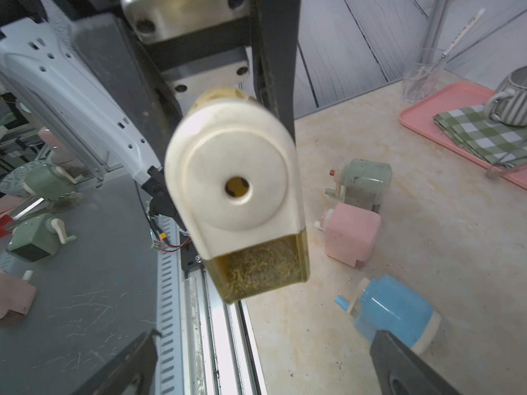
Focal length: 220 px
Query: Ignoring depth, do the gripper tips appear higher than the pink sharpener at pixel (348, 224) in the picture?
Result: no
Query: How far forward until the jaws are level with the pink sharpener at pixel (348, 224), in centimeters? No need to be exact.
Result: 20
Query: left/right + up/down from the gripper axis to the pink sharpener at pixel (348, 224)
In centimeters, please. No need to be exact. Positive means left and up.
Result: [-11, -6]
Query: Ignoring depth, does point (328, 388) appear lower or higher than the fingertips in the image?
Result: lower
